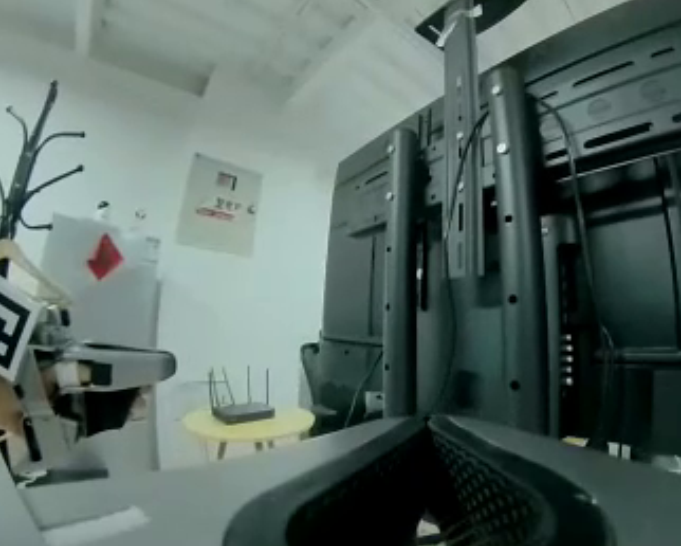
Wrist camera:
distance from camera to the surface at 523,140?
about 30.9 centimeters
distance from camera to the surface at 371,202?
about 65.4 centimeters
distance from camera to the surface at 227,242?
about 211.9 centimeters
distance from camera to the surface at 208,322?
about 197.5 centimeters
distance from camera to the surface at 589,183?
about 32.7 centimeters
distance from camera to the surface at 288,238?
about 236.8 centimeters
